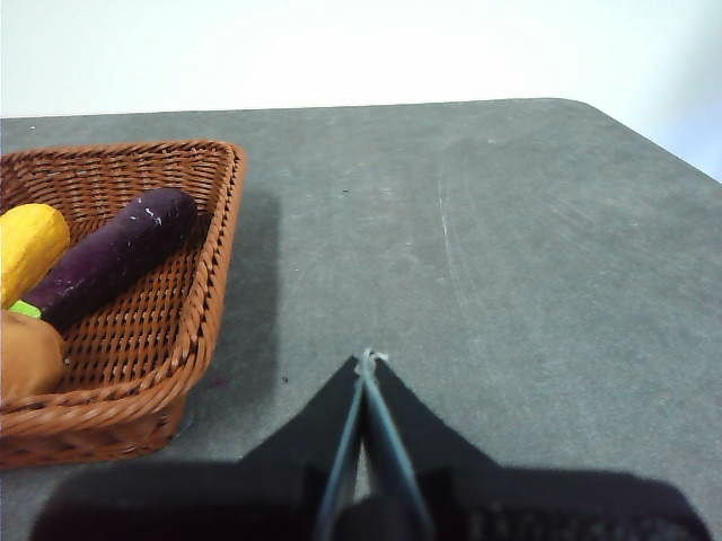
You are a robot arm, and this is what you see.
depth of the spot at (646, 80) roughly 747 millimeters
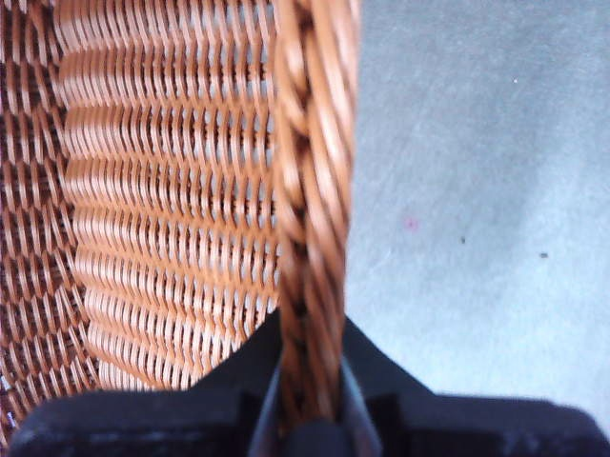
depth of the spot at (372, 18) roughly 306 millimeters
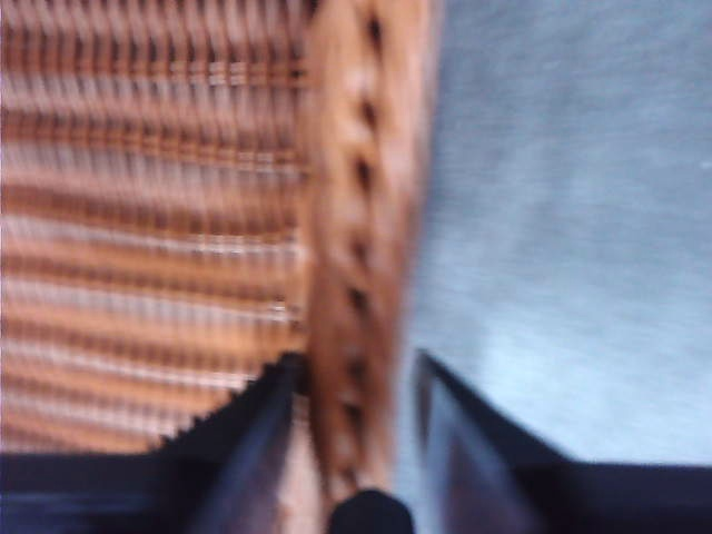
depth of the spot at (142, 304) roughly 147 millimeters
